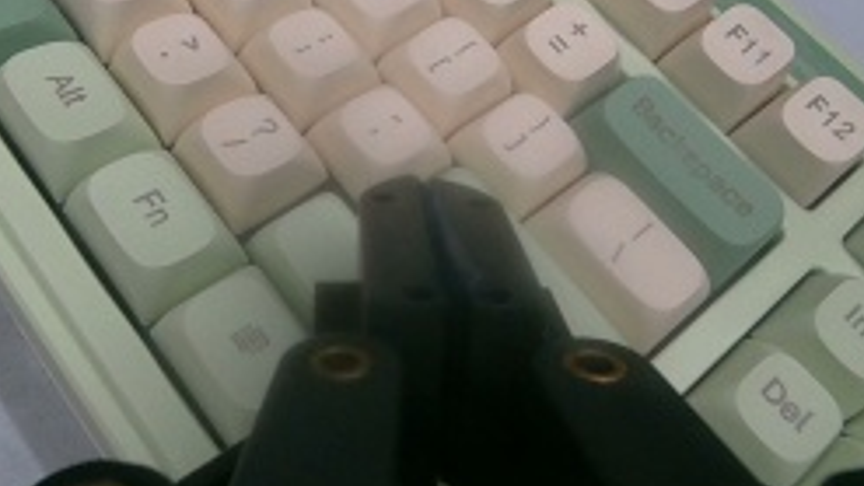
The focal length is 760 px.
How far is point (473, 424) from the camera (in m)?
0.08
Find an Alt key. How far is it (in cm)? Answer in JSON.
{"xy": [68, 92], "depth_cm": 11.2}
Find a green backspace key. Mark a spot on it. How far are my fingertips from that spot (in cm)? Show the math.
Where the fingertips would meet: at (418, 268), depth ≈ 11.2 cm
Green backspace key: at (683, 166), depth ≈ 12.3 cm
Forward = object depth − fingertip depth = 12.3 − 11.2 = 1.1 cm
Right of the fingertips ≈ 4.4 cm
Down from the fingertips ≈ -1.6 cm
Distance = √(forward² + right² + down²) = √(1.1² + 4.4² + (-1.6)²) = 4.8 cm
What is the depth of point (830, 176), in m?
0.13
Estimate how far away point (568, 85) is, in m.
0.13
